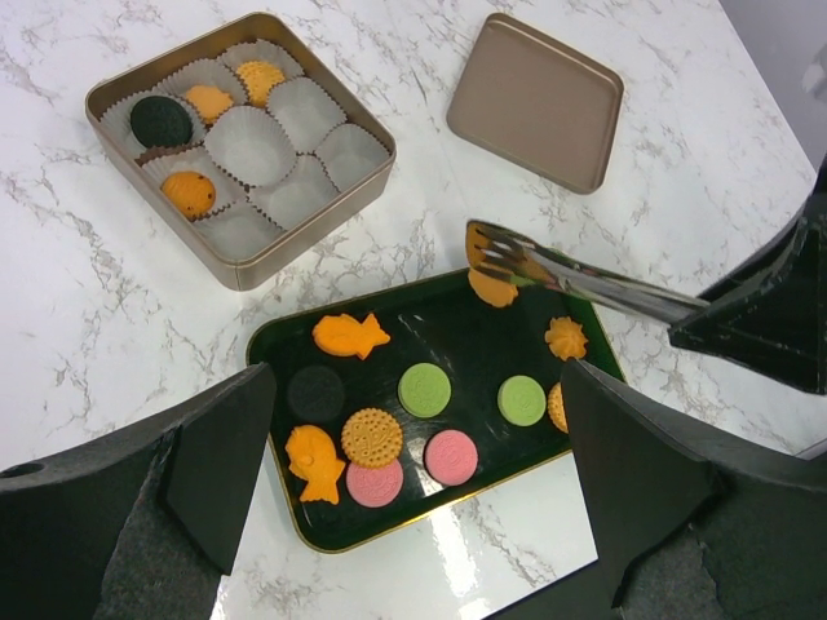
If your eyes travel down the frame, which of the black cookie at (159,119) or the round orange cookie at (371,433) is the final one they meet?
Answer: The round orange cookie
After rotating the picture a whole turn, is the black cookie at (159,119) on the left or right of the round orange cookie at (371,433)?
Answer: Left
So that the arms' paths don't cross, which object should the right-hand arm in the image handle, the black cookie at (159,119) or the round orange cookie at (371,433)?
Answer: The round orange cookie
